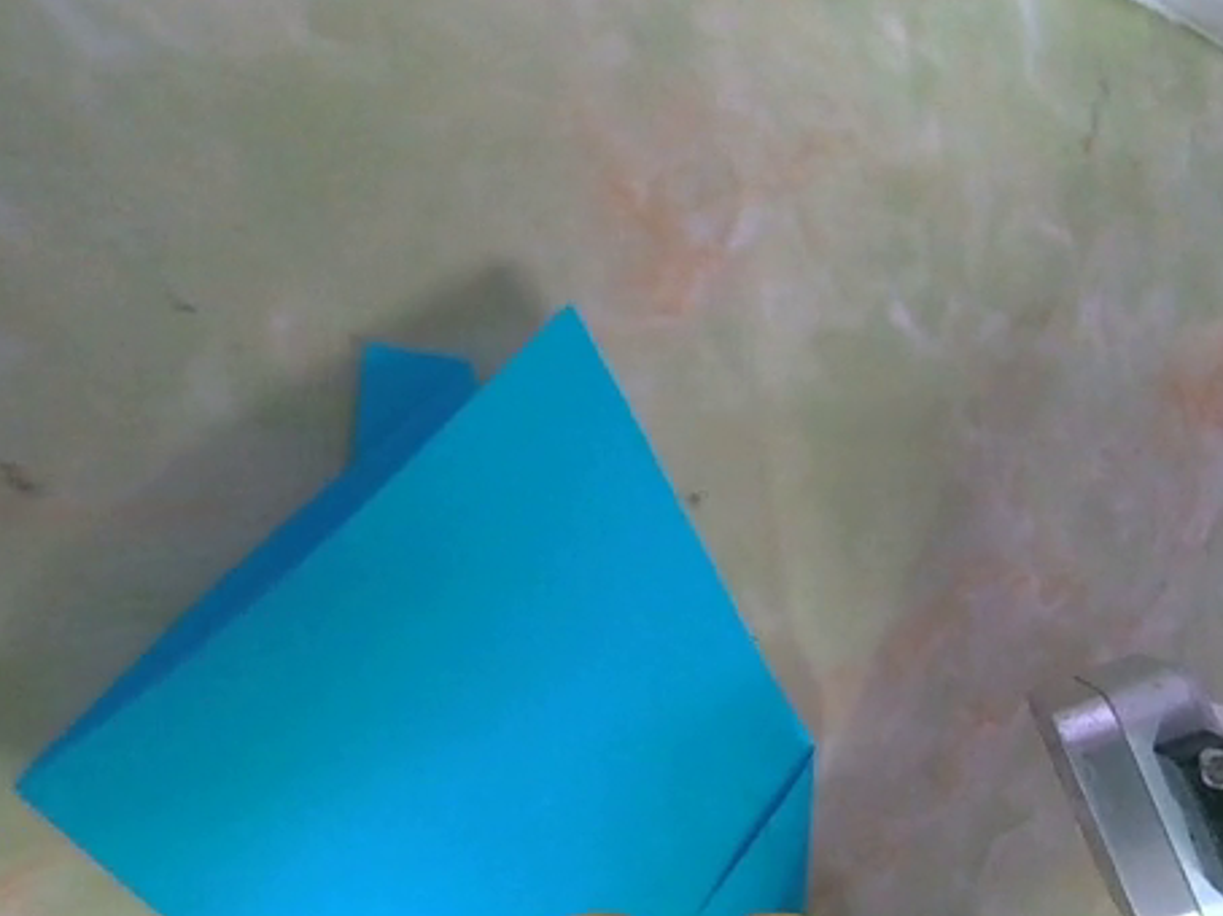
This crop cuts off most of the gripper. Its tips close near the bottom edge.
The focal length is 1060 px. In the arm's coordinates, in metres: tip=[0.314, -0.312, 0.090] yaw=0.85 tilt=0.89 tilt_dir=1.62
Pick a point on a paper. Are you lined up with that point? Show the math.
Paper: pixel (461, 731)
Going straight down, the gripper lands at: (368, 802)
Gap right in the image ≈ 0.014 m
Gap up in the image ≈ 0.010 m
Image right, in the arm's axes = (cos(yaw), sin(yaw)) = (cos(0.85), sin(0.85)) = (0.660, 0.751)
Image up, in the arm's axes = (-sin(yaw), cos(yaw)) = (-0.751, 0.660)
Move = gap right × image right + gap up × image up = 0.014 × (0.660, 0.751) + 0.010 × (-0.751, 0.660) = (0.002, 0.017) m
New position = tip + move = (0.314, -0.312) + (0.002, 0.017) = (0.316, -0.295) m
Length of the move = √(0.002² + 0.017²) = 0.017 m
Lined up (within 0.02 m)? 0.017 < 0.02, so yes
